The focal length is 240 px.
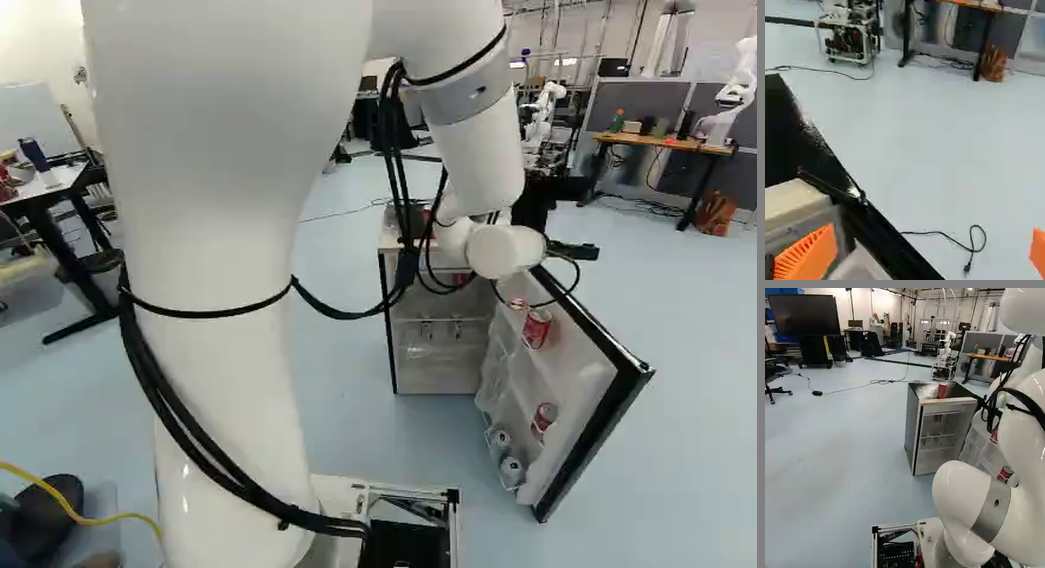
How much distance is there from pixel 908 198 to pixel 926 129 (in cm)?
75.4

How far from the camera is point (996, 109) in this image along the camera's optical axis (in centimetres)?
239.3

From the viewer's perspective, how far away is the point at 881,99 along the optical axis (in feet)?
7.762

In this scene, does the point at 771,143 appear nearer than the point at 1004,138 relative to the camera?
Yes

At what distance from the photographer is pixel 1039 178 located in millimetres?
1569

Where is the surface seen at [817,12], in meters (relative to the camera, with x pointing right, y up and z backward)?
(-1.382, 2.019, -4.551)

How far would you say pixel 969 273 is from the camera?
1010 millimetres

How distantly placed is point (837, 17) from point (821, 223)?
9.131 ft

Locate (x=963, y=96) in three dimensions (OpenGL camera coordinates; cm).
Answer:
(60.3, 43.0, -256.7)

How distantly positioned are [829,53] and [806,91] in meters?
0.730

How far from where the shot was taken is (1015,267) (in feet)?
3.396

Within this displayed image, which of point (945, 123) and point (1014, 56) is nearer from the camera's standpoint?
point (945, 123)

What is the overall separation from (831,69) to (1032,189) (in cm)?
230.8

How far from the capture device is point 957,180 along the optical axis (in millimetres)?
1522

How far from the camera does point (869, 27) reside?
2.833m

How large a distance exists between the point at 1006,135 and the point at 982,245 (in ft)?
3.694

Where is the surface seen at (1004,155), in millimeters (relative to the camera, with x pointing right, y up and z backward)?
(741, -115, -1770)

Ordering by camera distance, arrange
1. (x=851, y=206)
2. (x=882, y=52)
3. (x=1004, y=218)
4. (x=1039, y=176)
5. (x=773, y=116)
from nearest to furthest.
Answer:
(x=851, y=206) < (x=773, y=116) < (x=1004, y=218) < (x=1039, y=176) < (x=882, y=52)

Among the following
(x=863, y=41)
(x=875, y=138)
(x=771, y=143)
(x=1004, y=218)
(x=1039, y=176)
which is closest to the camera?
(x=771, y=143)

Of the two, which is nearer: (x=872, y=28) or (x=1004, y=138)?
(x=1004, y=138)

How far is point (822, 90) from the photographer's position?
95.05 inches

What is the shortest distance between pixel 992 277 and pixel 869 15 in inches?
109.05

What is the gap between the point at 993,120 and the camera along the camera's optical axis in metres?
2.198
